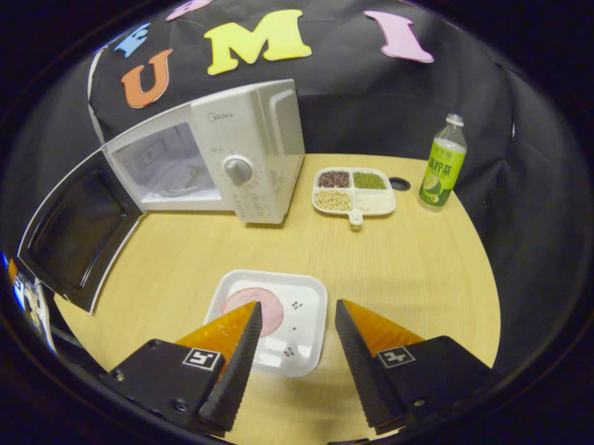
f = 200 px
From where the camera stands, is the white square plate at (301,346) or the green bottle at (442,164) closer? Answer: the white square plate
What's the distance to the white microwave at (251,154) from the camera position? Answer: 23.5 centimeters
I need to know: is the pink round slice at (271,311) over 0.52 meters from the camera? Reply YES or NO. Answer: NO
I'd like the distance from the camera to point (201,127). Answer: 20.3 centimeters
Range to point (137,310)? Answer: 23.3 centimeters
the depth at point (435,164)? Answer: 26.7 centimeters
